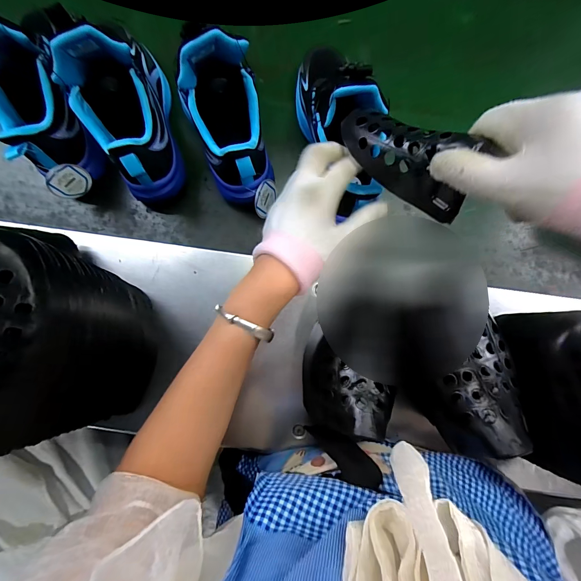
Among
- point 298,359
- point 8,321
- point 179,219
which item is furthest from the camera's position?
point 179,219

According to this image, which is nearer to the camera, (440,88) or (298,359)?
(298,359)

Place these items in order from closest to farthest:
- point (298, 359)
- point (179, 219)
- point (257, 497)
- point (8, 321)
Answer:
point (8, 321), point (257, 497), point (298, 359), point (179, 219)

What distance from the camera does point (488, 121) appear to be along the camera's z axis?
8.36 inches

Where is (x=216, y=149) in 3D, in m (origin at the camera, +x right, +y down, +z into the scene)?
(-0.082, -0.157, 0.353)

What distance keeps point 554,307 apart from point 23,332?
0.60m

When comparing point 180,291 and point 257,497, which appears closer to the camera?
point 257,497

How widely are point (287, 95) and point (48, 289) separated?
403mm

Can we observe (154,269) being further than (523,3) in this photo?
No

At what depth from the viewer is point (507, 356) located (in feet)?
0.93

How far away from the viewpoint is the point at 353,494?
0.24m

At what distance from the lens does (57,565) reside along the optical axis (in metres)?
0.18

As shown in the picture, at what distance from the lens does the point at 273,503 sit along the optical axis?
0.23 meters

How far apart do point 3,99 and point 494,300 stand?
70.1 cm

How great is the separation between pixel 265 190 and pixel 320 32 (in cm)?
27.4

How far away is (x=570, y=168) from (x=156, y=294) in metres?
0.40

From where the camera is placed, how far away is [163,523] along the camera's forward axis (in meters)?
0.18

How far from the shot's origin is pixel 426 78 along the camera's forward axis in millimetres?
467

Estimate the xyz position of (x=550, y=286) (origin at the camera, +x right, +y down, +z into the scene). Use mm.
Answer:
(354, -5, 432)

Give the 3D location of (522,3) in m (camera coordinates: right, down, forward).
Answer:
(0.344, -0.425, 0.470)

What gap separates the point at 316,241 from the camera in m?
0.26

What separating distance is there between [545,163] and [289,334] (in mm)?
288

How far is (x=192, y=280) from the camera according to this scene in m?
0.41
